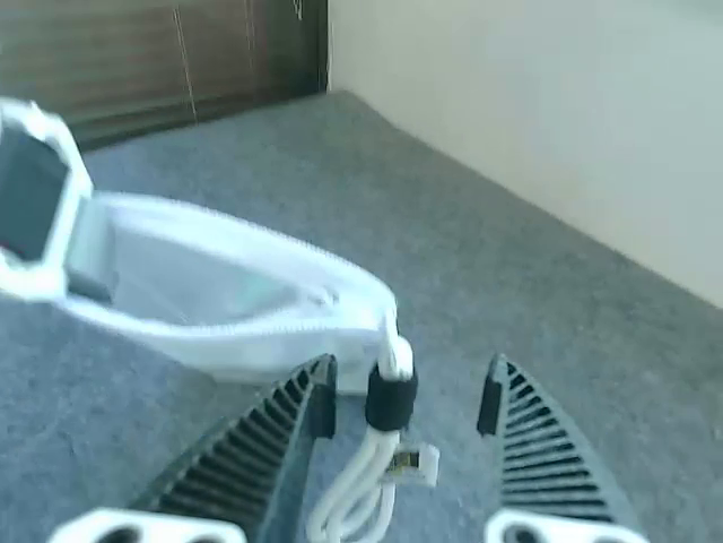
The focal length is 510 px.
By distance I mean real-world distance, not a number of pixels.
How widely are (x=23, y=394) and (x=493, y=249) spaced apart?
382 mm

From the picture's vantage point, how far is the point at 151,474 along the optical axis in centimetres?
29.6

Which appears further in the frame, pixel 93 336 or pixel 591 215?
pixel 591 215

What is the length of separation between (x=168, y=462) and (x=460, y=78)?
1.573ft

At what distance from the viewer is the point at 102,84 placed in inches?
22.92

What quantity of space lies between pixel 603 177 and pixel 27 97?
598mm

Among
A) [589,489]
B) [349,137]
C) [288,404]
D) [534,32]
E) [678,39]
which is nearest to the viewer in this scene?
[589,489]

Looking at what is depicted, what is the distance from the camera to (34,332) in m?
0.371

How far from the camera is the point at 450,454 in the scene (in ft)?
1.037

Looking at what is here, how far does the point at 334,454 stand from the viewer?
0.311 metres

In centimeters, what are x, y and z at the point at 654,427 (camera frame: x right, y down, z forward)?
(18.6, 10.3, 34.1)

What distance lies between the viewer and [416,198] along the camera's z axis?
1.760 feet

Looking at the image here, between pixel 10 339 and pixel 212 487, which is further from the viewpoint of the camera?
pixel 10 339

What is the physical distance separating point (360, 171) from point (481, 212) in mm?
145

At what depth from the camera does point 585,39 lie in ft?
1.467

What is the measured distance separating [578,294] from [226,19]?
1.706 feet

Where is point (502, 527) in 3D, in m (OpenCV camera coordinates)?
(0.018, 0.037, 0.074)

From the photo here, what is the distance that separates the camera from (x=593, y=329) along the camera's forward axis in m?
0.405

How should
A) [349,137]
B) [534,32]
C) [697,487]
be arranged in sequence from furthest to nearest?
[349,137] > [534,32] > [697,487]

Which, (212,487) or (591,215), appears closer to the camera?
(212,487)

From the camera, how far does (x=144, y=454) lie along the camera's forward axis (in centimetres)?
30.5

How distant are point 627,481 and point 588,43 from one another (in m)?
0.355

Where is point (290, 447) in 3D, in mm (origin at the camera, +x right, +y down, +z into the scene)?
(-16, 33, 97)
